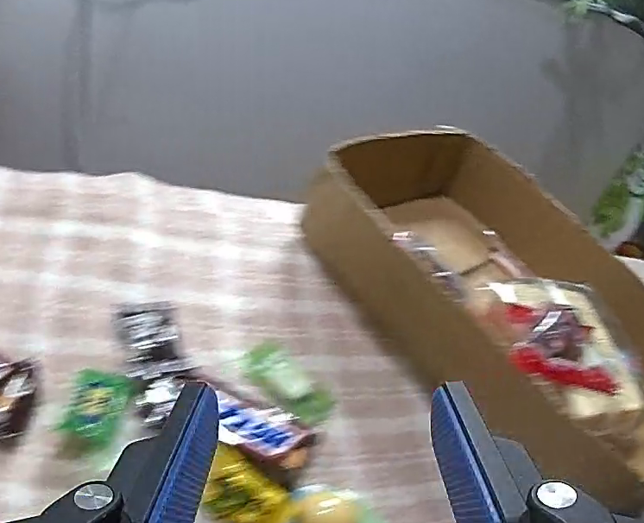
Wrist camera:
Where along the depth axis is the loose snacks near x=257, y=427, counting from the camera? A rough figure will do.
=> 21 centimeters
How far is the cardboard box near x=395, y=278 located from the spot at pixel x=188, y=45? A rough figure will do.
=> 51 centimeters
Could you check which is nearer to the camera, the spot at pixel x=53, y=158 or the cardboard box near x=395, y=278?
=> The cardboard box near x=395, y=278
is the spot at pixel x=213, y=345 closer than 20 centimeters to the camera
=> No
